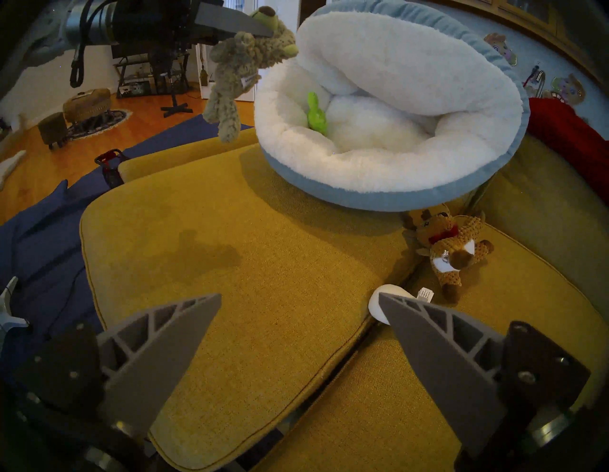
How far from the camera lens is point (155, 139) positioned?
6.912 feet

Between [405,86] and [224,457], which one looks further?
[405,86]

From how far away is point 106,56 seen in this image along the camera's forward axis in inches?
112.02

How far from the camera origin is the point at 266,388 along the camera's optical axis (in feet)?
0.797

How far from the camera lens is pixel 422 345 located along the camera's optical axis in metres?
0.076

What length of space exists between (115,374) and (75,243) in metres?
1.669

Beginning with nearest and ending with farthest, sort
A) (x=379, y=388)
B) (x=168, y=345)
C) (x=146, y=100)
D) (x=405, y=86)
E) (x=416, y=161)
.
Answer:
(x=168, y=345)
(x=379, y=388)
(x=416, y=161)
(x=405, y=86)
(x=146, y=100)

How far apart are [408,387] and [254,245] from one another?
0.285 metres

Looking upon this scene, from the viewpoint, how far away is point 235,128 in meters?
0.276

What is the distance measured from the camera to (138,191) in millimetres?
456

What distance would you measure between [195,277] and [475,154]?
43.5 cm

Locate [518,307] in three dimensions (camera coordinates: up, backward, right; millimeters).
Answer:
(-123, -319, 364)

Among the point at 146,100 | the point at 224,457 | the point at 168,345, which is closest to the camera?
the point at 168,345

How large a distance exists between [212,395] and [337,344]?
162 millimetres

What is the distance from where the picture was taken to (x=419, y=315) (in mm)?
78

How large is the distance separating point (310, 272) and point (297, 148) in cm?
21.4

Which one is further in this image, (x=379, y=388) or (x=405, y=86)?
(x=405, y=86)

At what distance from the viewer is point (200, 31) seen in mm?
204

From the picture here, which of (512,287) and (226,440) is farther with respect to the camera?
(512,287)

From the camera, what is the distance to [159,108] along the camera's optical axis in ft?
9.360

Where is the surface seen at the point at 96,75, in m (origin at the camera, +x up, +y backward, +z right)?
(2.610, -2.903, -3.349)

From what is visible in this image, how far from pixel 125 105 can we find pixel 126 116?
0.619 m

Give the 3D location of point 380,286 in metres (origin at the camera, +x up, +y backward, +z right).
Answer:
(-0.079, -0.339, 0.120)
